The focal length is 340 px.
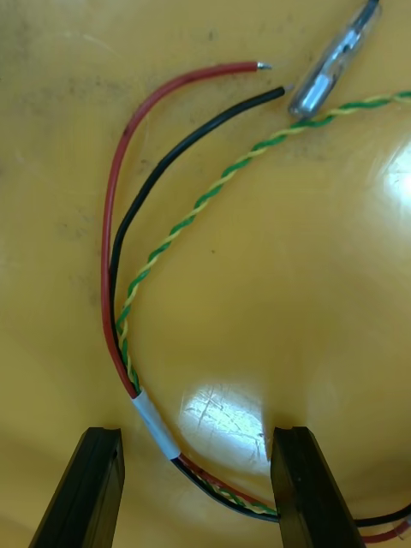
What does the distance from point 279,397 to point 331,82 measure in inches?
3.12

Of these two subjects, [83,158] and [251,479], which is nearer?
[83,158]

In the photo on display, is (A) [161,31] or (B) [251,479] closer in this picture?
(A) [161,31]

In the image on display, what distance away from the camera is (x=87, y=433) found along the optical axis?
0.321ft

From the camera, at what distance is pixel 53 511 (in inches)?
2.89

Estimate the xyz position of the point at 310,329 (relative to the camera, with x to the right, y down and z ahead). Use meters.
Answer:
(0.029, 0.015, 0.089)

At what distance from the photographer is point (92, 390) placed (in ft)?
0.321

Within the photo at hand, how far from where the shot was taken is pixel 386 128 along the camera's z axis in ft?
0.235

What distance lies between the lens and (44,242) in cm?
8.3

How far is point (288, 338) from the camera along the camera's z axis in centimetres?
9.0

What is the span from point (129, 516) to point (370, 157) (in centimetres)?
13.3

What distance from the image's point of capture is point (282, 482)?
0.088 m

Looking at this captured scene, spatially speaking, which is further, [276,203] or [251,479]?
[251,479]

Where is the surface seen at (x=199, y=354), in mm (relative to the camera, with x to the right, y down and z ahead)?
(0, 22, 92)

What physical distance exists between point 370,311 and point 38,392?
0.096 meters

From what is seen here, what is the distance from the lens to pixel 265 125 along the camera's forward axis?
0.237ft

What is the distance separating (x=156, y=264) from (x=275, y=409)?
0.055m

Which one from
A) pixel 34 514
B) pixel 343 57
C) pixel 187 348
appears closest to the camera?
pixel 343 57

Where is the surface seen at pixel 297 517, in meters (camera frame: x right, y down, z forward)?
(0.022, 0.054, 0.074)

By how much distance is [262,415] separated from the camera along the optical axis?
0.325ft

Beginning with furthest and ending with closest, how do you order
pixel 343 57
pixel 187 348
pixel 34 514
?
pixel 34 514 > pixel 187 348 > pixel 343 57

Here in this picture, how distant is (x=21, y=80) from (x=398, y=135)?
0.081 meters

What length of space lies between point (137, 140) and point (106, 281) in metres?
0.034
